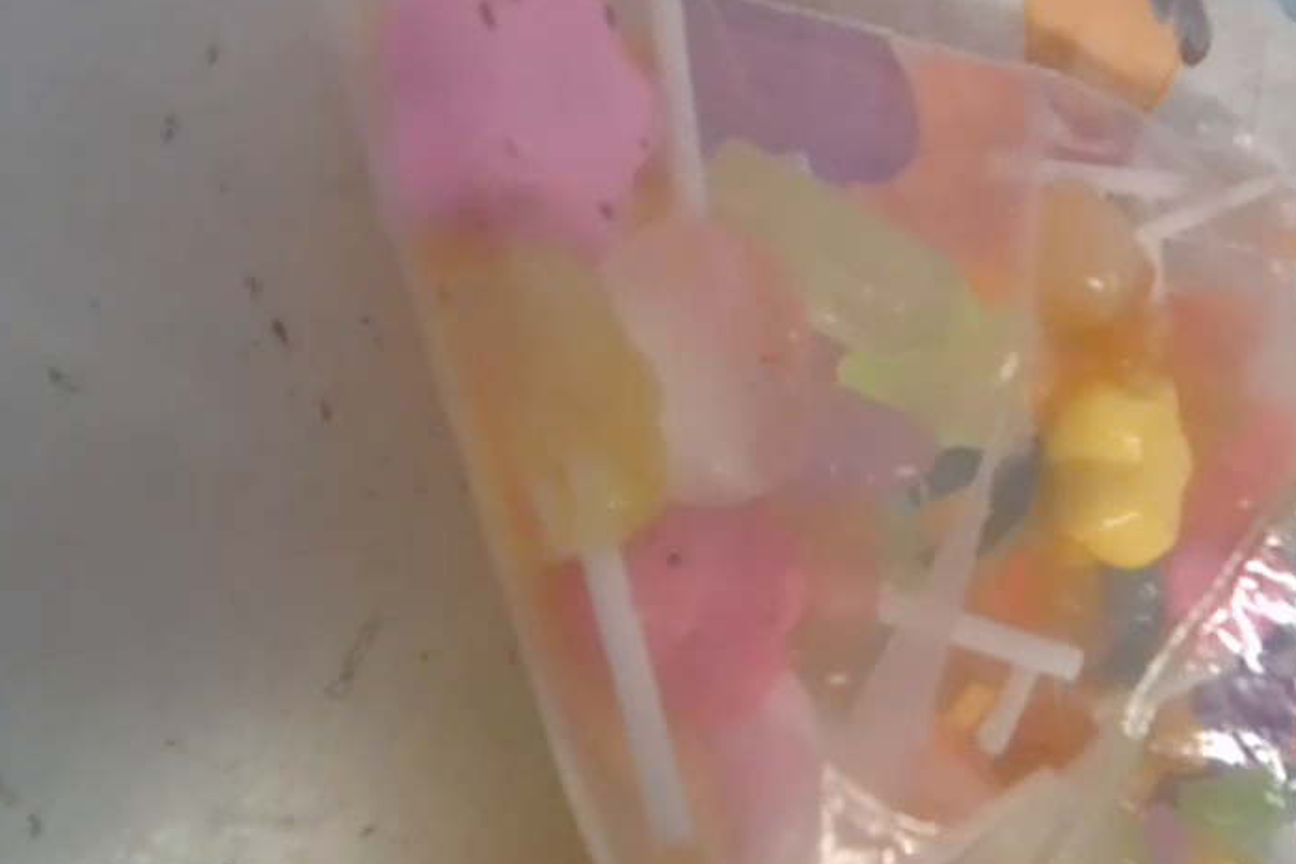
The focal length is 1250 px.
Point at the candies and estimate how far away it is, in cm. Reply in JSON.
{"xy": [1108, 457], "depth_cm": 14.2}
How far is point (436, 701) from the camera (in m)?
0.121
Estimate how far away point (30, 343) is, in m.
0.097
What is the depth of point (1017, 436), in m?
0.136
